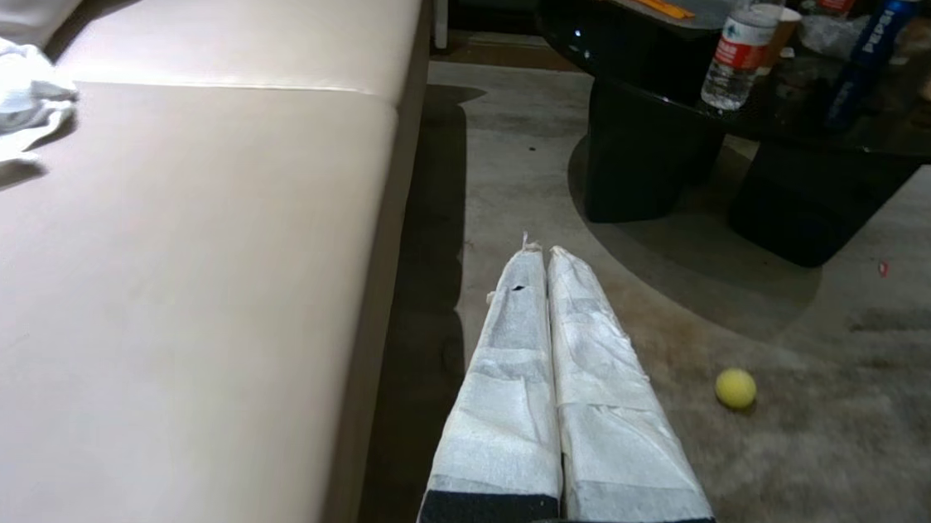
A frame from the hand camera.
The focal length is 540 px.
Input: Exceeds 10 cm in width: the ball? True or false?
Output: False
Input: Give me the depth of the ball. [centimetres] Reply in plain English.
Output: It's roughly 90.9 cm from the lens.
